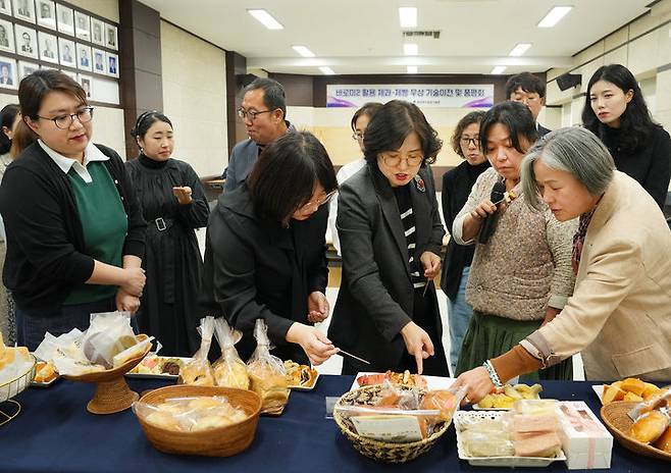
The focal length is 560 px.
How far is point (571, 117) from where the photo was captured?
37.8ft

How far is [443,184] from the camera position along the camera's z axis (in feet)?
9.62

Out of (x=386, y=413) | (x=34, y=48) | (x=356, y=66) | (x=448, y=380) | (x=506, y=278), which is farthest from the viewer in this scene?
(x=356, y=66)

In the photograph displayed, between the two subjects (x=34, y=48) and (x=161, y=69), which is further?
(x=161, y=69)

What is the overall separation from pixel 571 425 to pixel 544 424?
0.23 feet

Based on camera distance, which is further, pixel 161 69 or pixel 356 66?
pixel 356 66

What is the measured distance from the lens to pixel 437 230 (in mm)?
2139

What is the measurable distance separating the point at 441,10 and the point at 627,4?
220cm

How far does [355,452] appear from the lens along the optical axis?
1.20 m

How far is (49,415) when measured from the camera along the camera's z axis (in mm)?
1355

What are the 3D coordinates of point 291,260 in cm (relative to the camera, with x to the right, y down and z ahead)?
(-13, 7, 169)

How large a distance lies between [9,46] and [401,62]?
7887 mm

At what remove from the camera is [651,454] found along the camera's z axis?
1.14 meters

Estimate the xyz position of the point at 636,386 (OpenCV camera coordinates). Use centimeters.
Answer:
(74, 37, 137)

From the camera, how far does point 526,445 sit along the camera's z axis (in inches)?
44.4

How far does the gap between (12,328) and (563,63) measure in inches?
419

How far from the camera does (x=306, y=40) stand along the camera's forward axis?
9.01m

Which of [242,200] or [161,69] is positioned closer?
[242,200]

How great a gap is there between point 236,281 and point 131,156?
17.4ft

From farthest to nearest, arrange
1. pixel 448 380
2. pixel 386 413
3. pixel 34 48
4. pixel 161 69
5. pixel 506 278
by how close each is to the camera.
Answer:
pixel 161 69 → pixel 34 48 → pixel 506 278 → pixel 448 380 → pixel 386 413

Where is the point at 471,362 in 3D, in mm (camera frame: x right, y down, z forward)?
(495, 458, 2027)

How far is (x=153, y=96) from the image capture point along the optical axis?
6.88 m

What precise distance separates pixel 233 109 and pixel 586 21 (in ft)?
19.5
